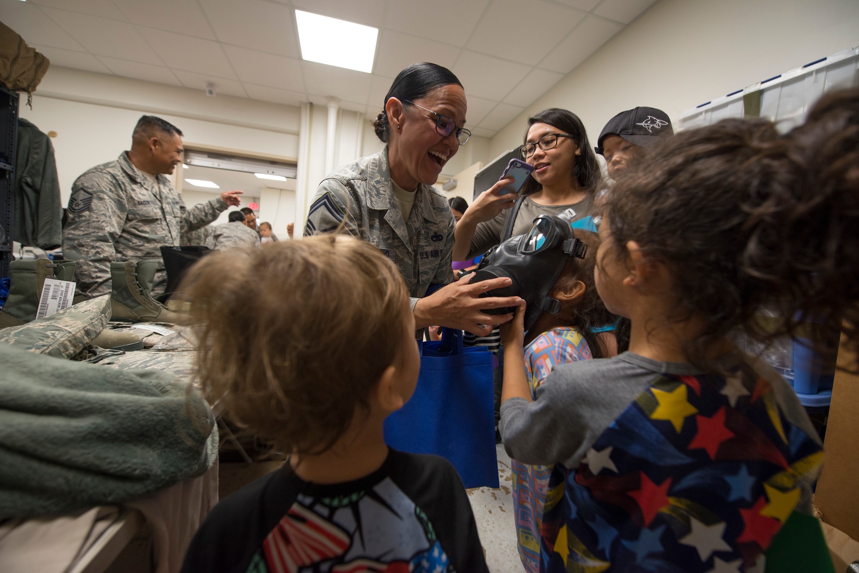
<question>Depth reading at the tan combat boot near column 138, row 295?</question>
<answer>About 1.58 m</answer>
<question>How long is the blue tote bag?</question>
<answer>About 0.33 m</answer>
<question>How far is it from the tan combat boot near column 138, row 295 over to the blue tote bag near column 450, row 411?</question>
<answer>About 1.38 m</answer>
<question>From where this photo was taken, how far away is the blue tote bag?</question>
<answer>About 0.86 m</answer>
